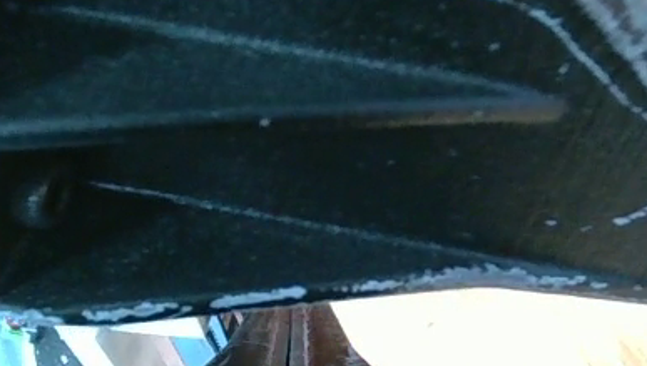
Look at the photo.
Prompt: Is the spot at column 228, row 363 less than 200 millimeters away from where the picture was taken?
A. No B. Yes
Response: B

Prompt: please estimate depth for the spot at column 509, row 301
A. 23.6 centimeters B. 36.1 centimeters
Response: A

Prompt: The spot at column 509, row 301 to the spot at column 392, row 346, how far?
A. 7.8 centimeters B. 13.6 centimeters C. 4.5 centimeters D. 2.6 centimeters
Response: C

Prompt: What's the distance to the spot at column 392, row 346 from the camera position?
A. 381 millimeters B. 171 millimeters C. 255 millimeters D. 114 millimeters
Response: C

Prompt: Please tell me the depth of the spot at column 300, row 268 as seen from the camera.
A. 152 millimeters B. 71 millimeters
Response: B

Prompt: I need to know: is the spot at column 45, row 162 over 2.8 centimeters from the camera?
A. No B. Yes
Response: B

